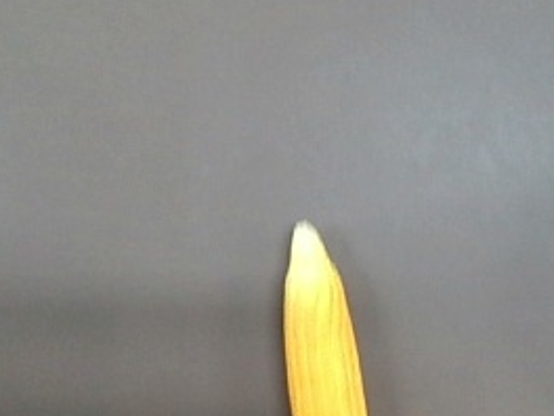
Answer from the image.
Report the depth value at the surface at (523, 91). (in centimetres) Roughly is fine. Digits only. -> 54
I'd like the distance from the camera to the surface at (475, 257). (in centimetres) Roughly is fine. Digits only. -> 54
How much distance lies between the surface at (204, 290) and the surface at (475, 257), point to point? (in centimetres) Roughly is fine. Digits only. -> 19
